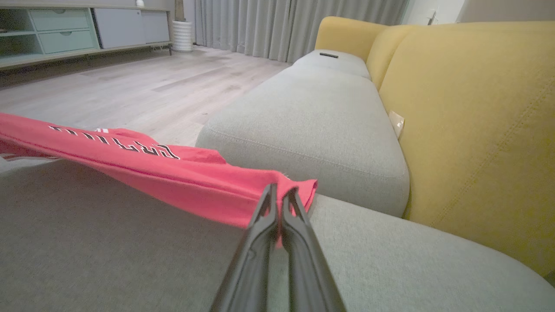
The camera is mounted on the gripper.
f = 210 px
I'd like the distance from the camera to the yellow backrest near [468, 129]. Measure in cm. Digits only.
38.4

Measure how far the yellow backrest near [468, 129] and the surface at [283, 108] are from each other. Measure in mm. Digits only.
429

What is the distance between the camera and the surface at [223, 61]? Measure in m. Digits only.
2.789

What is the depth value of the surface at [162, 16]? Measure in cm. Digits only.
235.6

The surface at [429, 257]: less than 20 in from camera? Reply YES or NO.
YES.

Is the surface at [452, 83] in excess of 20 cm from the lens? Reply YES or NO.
YES.

